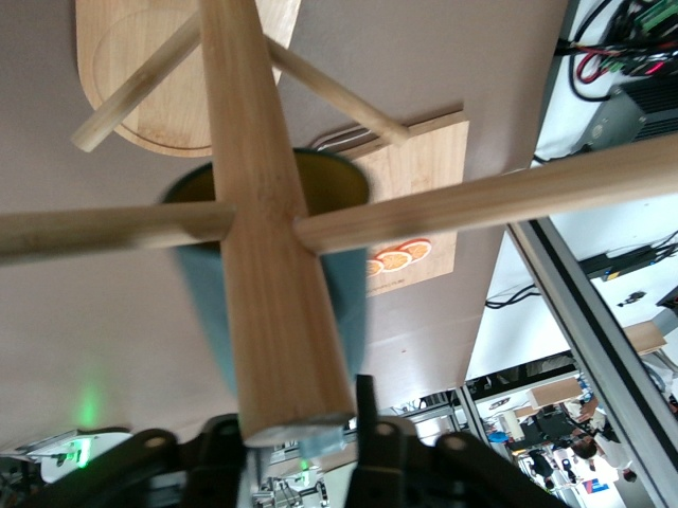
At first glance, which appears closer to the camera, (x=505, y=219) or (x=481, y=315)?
(x=505, y=219)

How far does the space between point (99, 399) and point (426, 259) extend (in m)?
0.71

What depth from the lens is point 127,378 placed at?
0.77 metres

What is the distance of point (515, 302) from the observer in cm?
91.9

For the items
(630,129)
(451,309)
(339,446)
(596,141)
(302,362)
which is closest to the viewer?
(302,362)

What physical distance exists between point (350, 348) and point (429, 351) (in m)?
1.01

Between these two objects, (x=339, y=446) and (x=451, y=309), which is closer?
(x=339, y=446)

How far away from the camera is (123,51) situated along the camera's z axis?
0.917ft

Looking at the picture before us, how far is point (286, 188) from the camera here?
106 millimetres

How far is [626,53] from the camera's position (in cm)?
39.3

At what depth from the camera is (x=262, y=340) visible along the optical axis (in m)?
0.09

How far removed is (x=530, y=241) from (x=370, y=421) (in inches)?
16.41

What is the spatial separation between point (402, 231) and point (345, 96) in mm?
120

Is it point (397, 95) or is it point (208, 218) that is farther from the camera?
point (397, 95)

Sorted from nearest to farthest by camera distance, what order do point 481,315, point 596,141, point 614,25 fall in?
point 614,25, point 596,141, point 481,315

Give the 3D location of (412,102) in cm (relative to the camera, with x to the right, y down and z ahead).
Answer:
(6.7, -14.9, 39.0)

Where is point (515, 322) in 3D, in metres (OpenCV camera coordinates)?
(0.454, 0.168, 1.074)

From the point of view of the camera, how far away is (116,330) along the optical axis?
0.61 meters

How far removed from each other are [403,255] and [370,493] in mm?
509

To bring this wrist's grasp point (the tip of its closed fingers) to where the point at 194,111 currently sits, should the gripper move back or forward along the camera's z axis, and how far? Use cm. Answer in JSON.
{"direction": "forward", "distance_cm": 16.8}

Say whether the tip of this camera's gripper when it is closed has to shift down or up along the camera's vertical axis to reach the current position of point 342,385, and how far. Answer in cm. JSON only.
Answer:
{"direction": "up", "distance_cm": 3.6}

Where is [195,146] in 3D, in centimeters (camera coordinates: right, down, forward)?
(-13.0, -9.9, 36.1)

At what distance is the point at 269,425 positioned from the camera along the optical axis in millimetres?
79

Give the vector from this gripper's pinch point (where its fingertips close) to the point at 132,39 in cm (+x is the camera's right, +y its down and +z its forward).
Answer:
(-13.1, -21.0, 11.1)

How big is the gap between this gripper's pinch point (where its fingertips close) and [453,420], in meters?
2.24

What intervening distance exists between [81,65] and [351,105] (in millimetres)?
215

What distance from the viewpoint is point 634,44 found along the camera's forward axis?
38.5 centimetres
